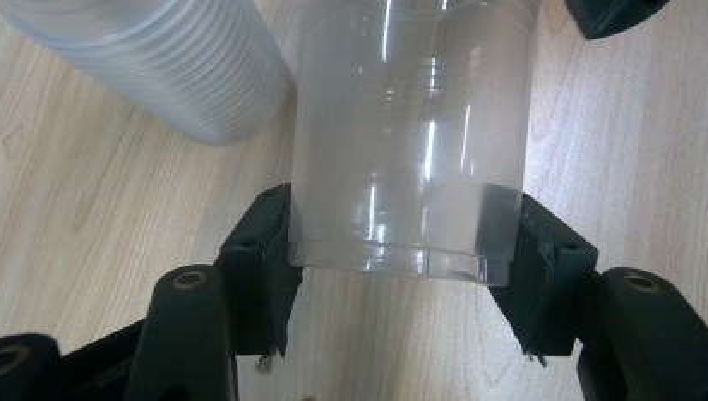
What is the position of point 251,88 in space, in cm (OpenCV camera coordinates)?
(-4.7, -5.1, 17.0)

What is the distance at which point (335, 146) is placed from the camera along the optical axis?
0.08m

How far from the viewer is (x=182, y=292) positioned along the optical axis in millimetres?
66

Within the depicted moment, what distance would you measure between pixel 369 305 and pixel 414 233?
0.11 m

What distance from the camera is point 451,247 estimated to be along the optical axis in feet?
0.25

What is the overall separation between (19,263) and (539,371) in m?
0.27

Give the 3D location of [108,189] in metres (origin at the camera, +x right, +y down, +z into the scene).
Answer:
(-0.134, -0.006, 0.203)

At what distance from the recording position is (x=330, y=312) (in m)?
0.18

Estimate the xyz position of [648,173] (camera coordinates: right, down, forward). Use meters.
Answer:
(0.139, -0.012, 0.173)

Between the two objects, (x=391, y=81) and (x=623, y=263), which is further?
(x=623, y=263)

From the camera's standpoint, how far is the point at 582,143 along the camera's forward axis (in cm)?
17.9

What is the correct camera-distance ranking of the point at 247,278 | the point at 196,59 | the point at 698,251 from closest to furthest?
the point at 247,278 < the point at 196,59 < the point at 698,251

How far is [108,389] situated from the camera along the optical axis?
6.1 cm

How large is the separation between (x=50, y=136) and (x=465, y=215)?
243 millimetres

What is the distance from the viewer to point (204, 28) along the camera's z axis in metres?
0.13

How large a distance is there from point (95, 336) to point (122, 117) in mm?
118

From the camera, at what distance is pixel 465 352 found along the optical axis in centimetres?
16.8

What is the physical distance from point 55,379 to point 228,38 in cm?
12.1

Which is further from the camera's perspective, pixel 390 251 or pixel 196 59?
pixel 196 59

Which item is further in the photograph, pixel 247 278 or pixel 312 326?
pixel 312 326

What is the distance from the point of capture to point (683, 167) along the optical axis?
0.17 metres

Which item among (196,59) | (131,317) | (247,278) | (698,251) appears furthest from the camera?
(131,317)

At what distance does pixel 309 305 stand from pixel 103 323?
107 millimetres
